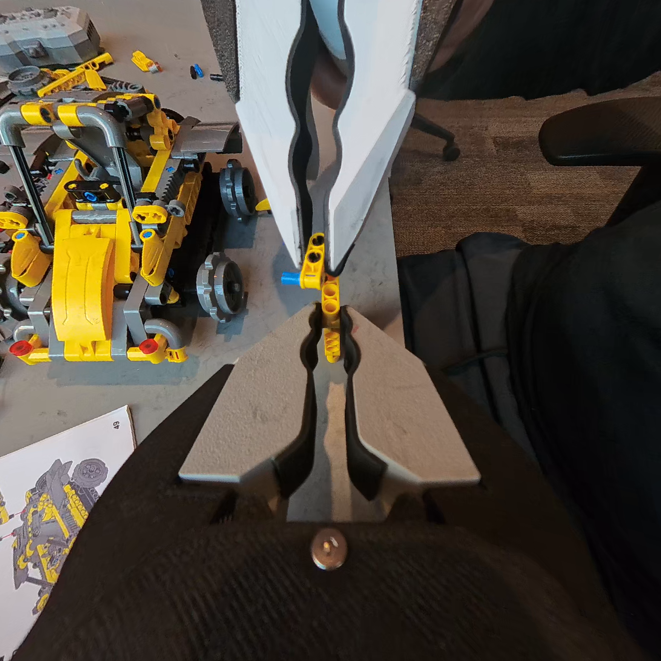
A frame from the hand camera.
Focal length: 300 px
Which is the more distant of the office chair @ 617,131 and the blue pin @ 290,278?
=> The office chair.
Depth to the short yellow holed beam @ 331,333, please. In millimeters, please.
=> Around 139 millimeters.
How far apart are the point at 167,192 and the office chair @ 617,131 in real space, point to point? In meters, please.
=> Around 0.440 meters.
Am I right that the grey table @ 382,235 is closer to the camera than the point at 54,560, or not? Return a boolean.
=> False
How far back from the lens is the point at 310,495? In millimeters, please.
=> Around 145 millimeters.
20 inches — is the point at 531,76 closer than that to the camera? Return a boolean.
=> True
